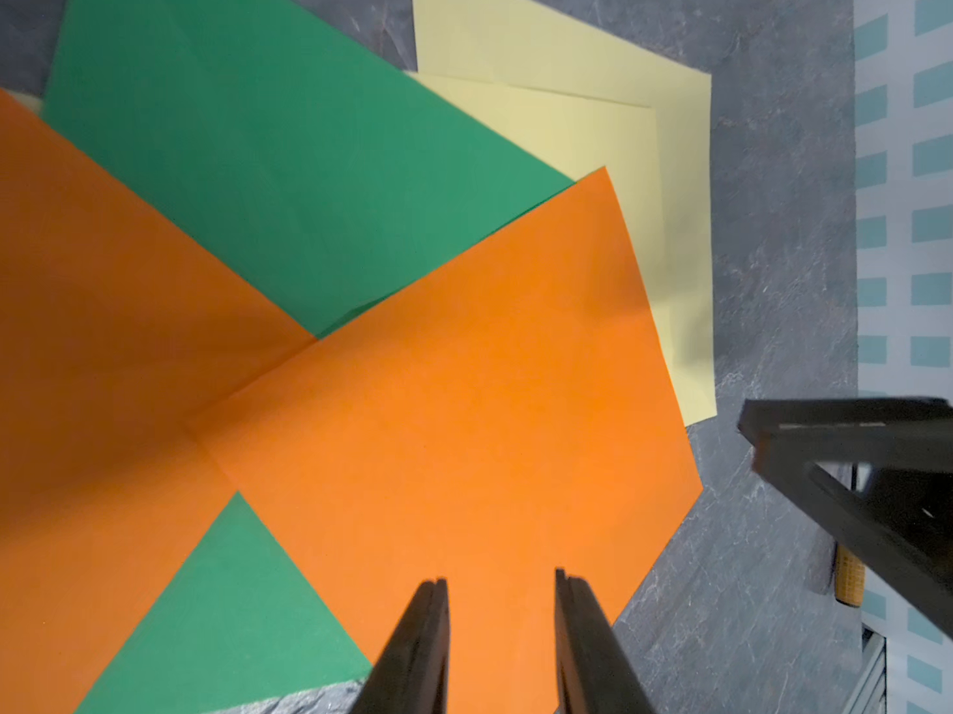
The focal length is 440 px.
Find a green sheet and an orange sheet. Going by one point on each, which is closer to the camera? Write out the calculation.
Green sheet: pixel (317, 169), depth ~ 13.3 cm
Orange sheet: pixel (465, 443), depth ~ 16.9 cm
Compare the depths: 13.3 < 16.9
Closer: green sheet
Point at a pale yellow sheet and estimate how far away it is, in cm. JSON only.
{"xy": [486, 36], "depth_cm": 16.6}
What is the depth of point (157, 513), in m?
0.114
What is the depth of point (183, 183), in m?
0.114
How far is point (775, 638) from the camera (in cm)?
34.9
